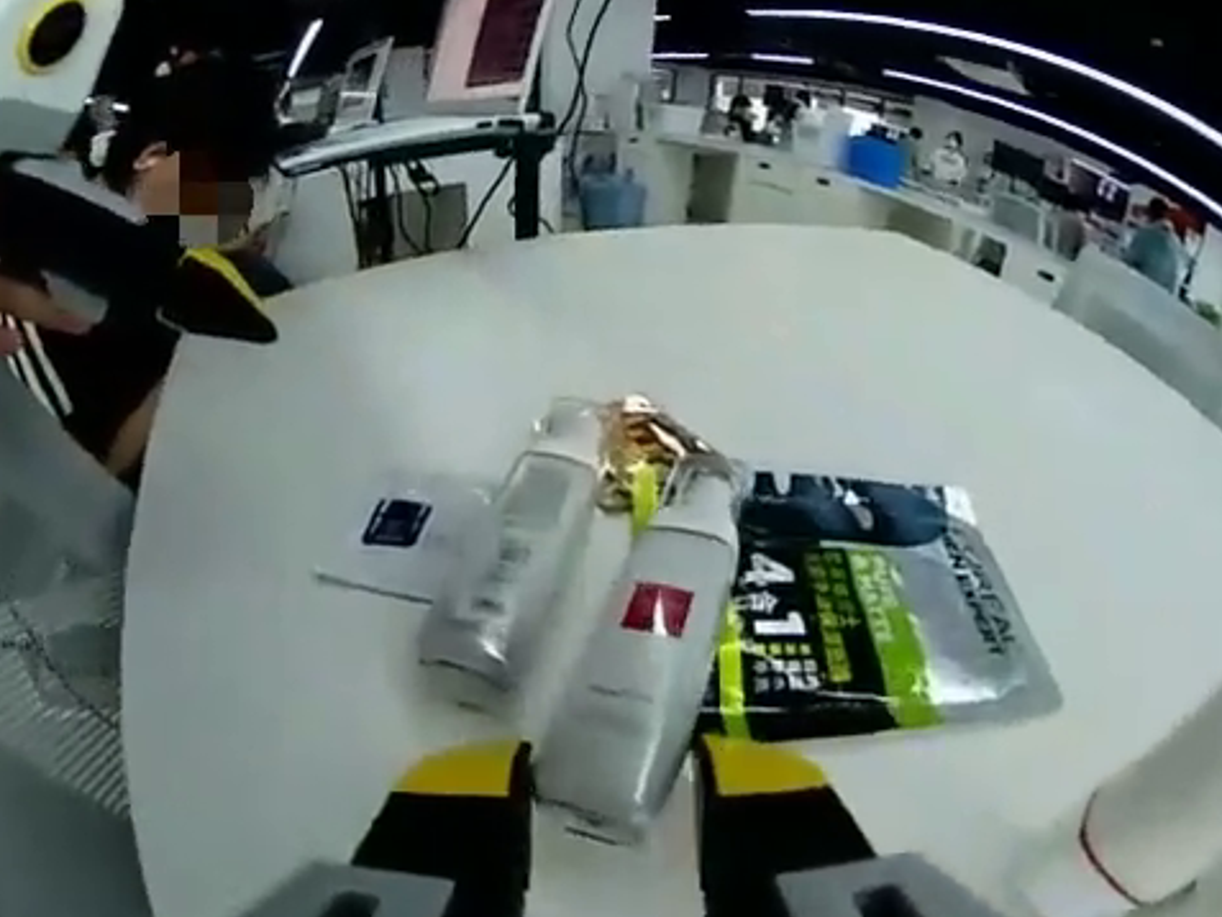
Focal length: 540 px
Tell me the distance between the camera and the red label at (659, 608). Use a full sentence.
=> The photo places the red label at (659, 608) at a depth of 13.0 centimeters.
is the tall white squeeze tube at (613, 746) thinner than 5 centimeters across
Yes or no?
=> yes
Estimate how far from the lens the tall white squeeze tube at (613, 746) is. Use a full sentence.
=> The camera is separated from the tall white squeeze tube at (613, 746) by 10.1 centimeters.
